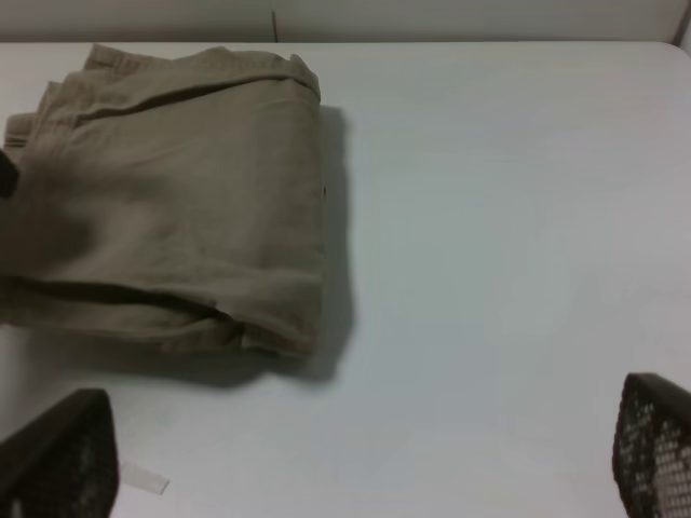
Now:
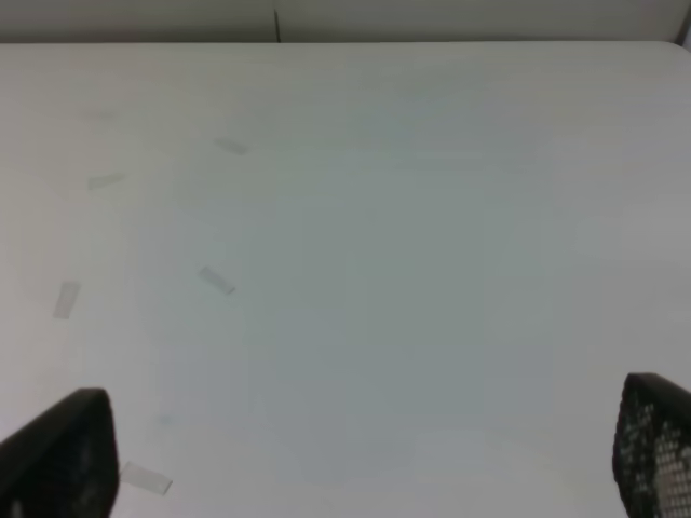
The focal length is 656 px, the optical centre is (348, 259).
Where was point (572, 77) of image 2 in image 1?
[571, 77]
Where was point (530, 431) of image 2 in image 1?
[529, 431]
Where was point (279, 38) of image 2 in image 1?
[276, 37]
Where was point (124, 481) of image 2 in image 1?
[123, 482]
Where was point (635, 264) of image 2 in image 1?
[634, 265]
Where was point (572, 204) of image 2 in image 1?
[571, 204]
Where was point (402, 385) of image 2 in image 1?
[401, 385]
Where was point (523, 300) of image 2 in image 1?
[522, 300]
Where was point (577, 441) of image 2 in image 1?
[576, 442]
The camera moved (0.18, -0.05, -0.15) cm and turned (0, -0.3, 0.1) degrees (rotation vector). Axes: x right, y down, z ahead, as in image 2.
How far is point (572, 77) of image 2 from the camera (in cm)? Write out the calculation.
In image 1: (571, 77)
Lens distortion: small
With the camera's turn undone = (571, 77) rotated by (0, 0.3, -0.1) degrees = (575, 76)
Parallax in x = 575 - 572 = 3 px, too small to triangulate
Estimated depth ≈ 62.3 cm
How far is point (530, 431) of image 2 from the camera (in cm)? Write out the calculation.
In image 1: (529, 431)
Lens distortion: small
With the camera's turn undone = (529, 431) rotated by (0, 0.3, -0.1) degrees = (533, 431)
Parallax in x = 533 - 530 = 3 px, too small to triangulate
Estimated depth ≈ 39.8 cm
